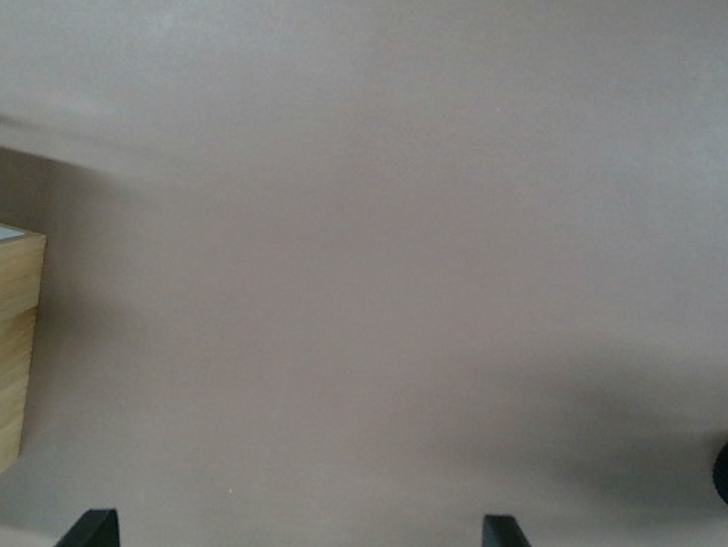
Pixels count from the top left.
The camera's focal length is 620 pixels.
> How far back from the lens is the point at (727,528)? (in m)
0.618 metres
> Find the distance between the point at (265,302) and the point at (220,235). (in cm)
7.7 centimetres
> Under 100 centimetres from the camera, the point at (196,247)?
yep
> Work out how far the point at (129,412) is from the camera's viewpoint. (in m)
0.632 metres
